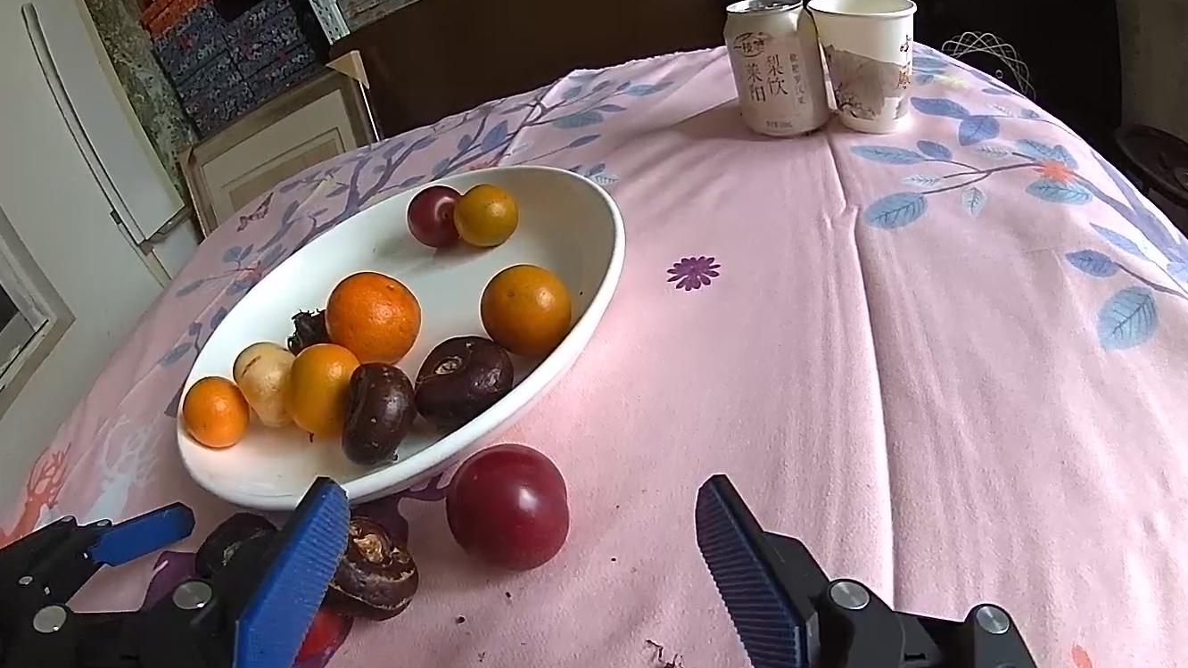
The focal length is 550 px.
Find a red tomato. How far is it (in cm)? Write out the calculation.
Position in the image: (508, 515)
Edges: (507, 444), (507, 568)
Size in the image = 568 - 444 = 124 px
True size ≈ 3.8 cm
Distance = focal length × true size / size in the image = 550 × 3.8 / 124 = 16.9 cm
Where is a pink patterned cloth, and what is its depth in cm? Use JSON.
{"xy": [954, 362], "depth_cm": 15.4}
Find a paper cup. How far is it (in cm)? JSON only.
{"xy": [865, 32], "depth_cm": 23.7}
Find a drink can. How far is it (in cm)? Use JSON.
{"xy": [771, 36], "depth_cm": 27.7}
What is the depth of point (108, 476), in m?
0.30
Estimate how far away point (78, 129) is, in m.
1.00
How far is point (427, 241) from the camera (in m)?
0.33
